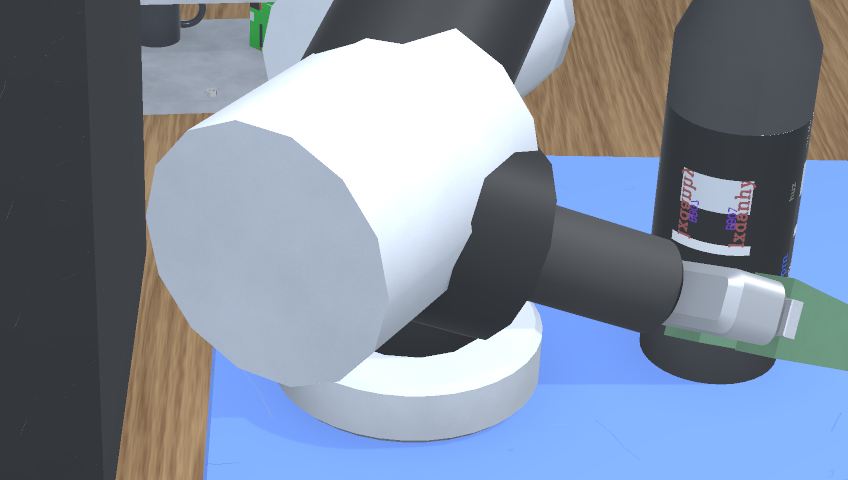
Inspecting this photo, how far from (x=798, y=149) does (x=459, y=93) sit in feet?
1.044

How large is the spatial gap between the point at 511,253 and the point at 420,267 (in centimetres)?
5.2

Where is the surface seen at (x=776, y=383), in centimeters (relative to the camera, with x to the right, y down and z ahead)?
(19.1, 7.8, 112.5)

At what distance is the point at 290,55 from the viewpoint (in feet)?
3.265

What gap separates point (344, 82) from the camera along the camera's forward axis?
30.84 inches

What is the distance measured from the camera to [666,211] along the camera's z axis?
43.06 inches

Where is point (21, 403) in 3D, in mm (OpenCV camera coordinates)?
(-364, 148, 1885)

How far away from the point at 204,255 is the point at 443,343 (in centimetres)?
29.9

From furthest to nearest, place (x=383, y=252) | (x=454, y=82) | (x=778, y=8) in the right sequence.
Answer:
(x=778, y=8) > (x=454, y=82) > (x=383, y=252)

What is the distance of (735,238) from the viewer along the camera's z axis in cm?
107.7

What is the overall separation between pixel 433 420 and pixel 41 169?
80.3 cm

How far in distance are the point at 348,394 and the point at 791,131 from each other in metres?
0.261

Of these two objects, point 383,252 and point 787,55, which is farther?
point 787,55

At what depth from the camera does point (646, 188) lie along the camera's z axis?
1314 mm

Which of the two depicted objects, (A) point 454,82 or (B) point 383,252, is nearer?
(B) point 383,252

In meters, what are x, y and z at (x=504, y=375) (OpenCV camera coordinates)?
(0.041, 0.069, 1.063)

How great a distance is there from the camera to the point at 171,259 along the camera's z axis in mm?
799

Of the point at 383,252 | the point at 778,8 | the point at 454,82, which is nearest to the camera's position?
the point at 383,252

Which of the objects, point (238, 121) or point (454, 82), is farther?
point (454, 82)

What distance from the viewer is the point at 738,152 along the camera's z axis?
1.053 m

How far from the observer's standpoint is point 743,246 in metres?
1.080

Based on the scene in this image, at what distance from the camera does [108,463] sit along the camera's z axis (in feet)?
6.501

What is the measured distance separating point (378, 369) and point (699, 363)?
181 mm
